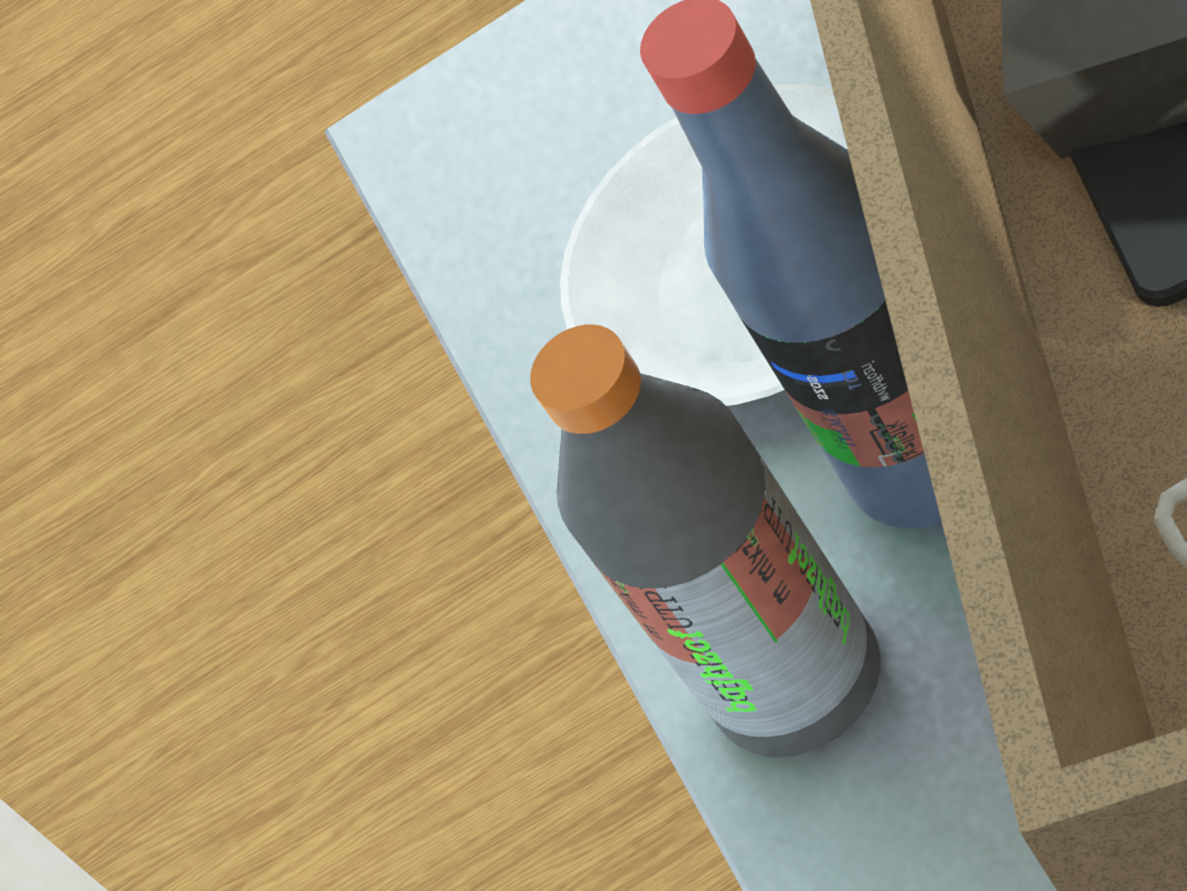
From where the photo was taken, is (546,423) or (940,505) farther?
(546,423)

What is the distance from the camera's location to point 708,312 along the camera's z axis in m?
1.18

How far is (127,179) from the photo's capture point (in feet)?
9.10

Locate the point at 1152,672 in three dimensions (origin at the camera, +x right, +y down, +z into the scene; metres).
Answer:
(0.179, 0.073, 1.032)

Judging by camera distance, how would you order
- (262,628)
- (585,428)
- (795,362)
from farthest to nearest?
1. (262,628)
2. (795,362)
3. (585,428)

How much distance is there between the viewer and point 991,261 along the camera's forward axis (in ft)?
3.45

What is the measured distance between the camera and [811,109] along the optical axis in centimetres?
119.6

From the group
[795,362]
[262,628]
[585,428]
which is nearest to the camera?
[585,428]

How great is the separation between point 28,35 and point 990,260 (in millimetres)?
2012

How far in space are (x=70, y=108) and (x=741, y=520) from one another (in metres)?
1.97

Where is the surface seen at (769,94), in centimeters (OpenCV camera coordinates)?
(5.2, -10.4, 95.7)

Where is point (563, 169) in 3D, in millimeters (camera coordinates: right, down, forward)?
(-12, -107, 1256)

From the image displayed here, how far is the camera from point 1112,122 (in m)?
1.13

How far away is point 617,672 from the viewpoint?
90.35 inches

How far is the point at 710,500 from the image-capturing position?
967 millimetres

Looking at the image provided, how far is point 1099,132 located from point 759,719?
25.1 cm

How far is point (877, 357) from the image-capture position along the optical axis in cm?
102.5

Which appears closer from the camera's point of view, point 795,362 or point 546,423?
point 795,362

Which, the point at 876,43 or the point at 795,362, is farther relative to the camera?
the point at 795,362

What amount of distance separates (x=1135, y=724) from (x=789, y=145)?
20.4 centimetres

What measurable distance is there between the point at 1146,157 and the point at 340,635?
4.447ft

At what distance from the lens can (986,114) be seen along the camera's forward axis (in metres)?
1.18

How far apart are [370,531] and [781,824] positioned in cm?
141.6
